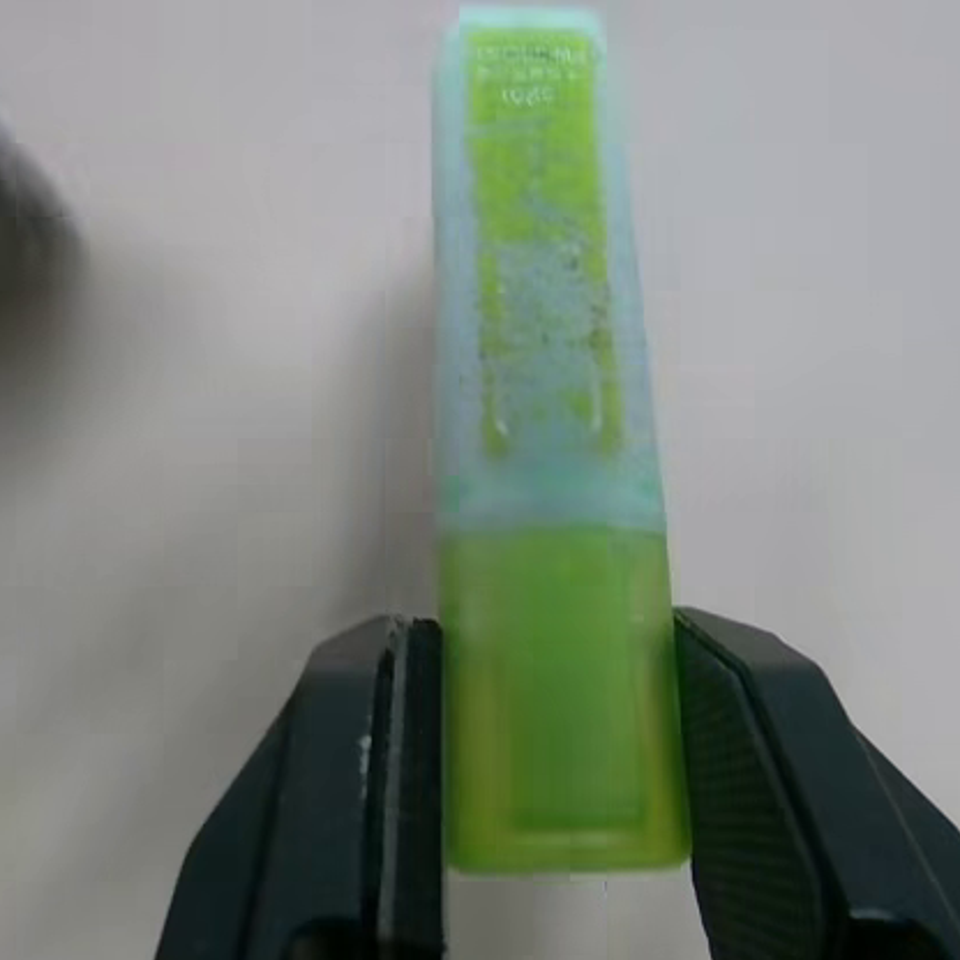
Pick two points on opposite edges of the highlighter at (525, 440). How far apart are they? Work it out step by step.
Actual size ≈ 2.3 cm
Opposite edges: (439, 445), (656, 433)
Size in pixels = √((656 − 439)² + (445 − 433)²) = 217 px
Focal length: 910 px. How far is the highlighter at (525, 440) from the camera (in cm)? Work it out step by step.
Depth = focal length × actual size ÷ size in pixels = 910 × 2.3 ÷ 217 = 9.6 cm
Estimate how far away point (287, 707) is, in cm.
7.3
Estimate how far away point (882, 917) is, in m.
0.058
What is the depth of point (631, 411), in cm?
9.6
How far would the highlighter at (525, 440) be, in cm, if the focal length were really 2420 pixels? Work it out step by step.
Depth = focal length × actual size ÷ size in pixels = 2420 × 2.3 ÷ 217 = 25.6 cm
